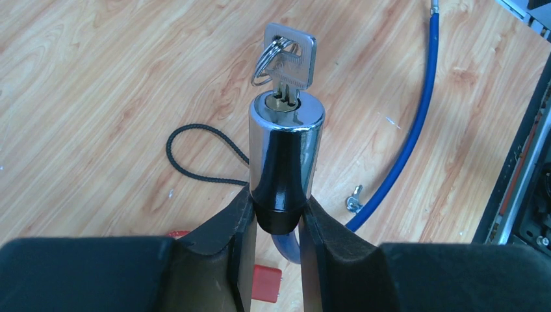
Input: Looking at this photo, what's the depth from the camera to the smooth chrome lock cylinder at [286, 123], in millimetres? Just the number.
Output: 85
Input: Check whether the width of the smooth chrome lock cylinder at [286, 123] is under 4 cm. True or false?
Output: true
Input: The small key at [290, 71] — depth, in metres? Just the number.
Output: 0.083
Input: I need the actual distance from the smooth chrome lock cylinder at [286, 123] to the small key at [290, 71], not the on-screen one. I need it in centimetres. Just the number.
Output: 1.6
